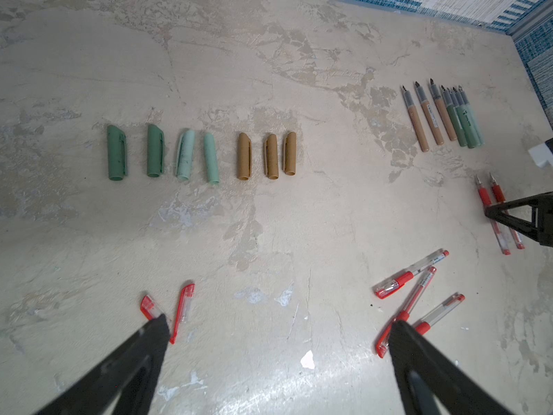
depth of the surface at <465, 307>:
35.7 centimeters
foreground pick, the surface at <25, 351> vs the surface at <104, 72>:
The surface at <25, 351>
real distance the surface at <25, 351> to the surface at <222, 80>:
33.6 centimeters
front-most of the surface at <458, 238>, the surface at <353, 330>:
The surface at <353, 330>
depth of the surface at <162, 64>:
29.9 centimeters
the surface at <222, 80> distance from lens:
31.9 centimeters
